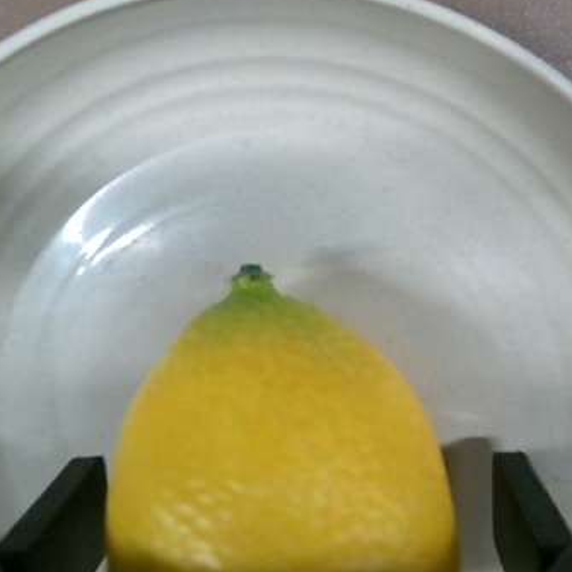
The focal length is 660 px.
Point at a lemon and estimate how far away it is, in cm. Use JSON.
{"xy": [279, 501], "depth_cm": 10.1}
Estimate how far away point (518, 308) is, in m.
0.149
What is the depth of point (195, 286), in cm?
15.3
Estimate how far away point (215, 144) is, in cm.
14.7
